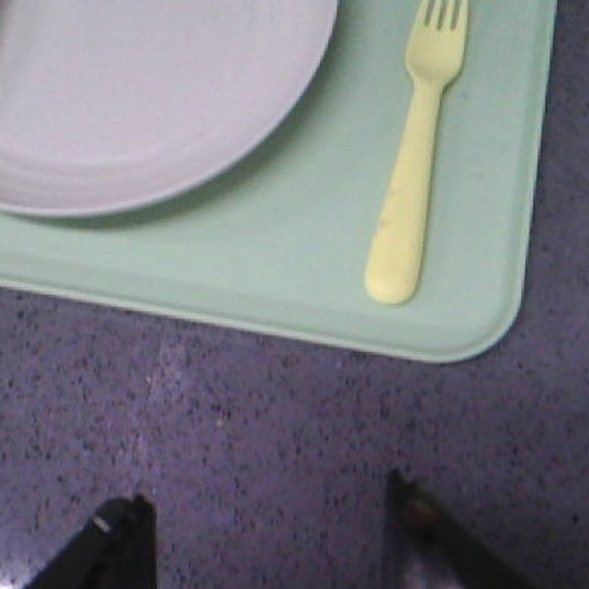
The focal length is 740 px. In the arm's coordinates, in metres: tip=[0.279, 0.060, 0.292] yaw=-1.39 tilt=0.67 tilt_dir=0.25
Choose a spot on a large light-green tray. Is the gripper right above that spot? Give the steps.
Large light-green tray: pixel (260, 249)
Spot straight below the gripper: (293, 570)
Error right in the picture: about -0.009 m
Error up in the picture: about 0.132 m
Picture right, in the arm's axes = (cos(yaw), sin(yaw)) = (cos(-1.39), sin(-1.39)) = (0.180, -0.984)
Picture up, in the arm's axes = (-sin(yaw), cos(yaw)) = (0.984, 0.180)
Move = error right * picture right + error up * picture up = -0.009 * (0.180, -0.984) + 0.132 * (0.984, 0.180) = (0.128, 0.033) m
Target = tip + move = (0.279, 0.060) + (0.128, 0.033) = (0.407, 0.093) m
Distance to move = sqrt(0.128^2 + 0.033^2) = 0.132 m
Lined up (within 0.02 m)? 0.132 >= 0.02, so no
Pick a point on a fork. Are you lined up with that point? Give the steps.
Fork: pixel (438, 37)
Spot straight below the gripper: (293, 570)
Error right in the picture: about 0.075 m
Error up in the picture: about 0.231 m
Picture right, in the arm's axes = (cos(yaw), sin(yaw)) = (cos(-1.39), sin(-1.39)) = (0.180, -0.984)
Picture up, in the arm's axes = (-sin(yaw), cos(yaw)) = (0.984, 0.180)
Move = error right * picture right + error up * picture up = 0.075 * (0.180, -0.984) + 0.231 * (0.984, 0.180) = (0.241, -0.032) m
Target = tip + move = (0.279, 0.060) + (0.241, -0.032) = (0.520, 0.028) m
Distance to move = sqrt(0.241^2 + (-0.032)^2) = 0.243 m
Lined up (within 0.02 m)? 0.243 >= 0.02, so no
